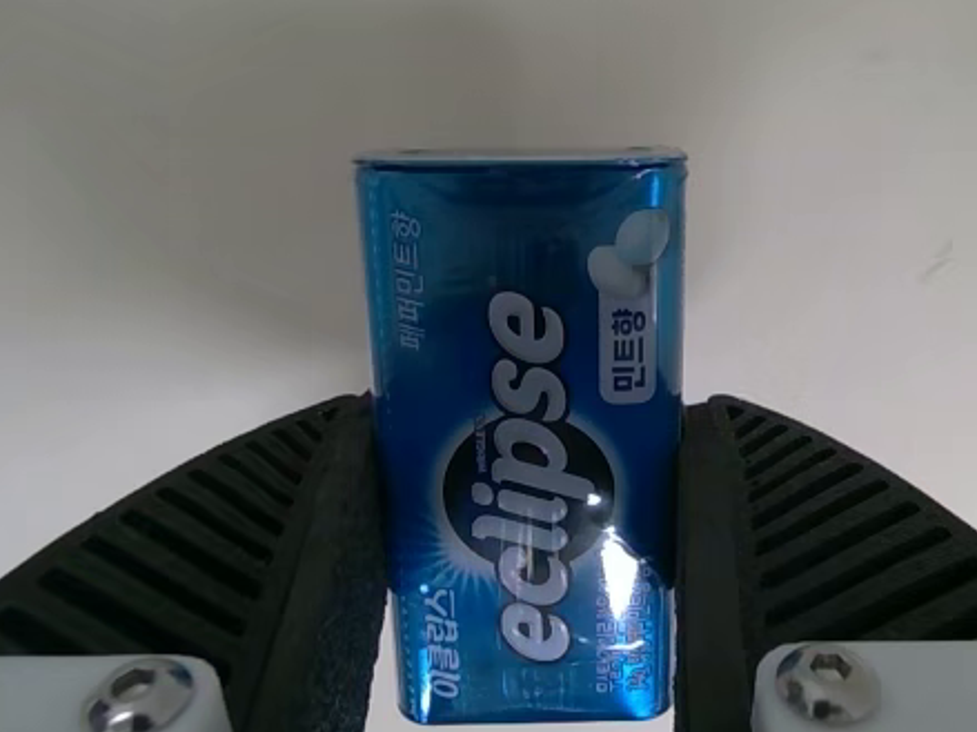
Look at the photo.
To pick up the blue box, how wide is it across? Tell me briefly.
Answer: 0.037 metres
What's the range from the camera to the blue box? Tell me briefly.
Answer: About 0.099 metres.
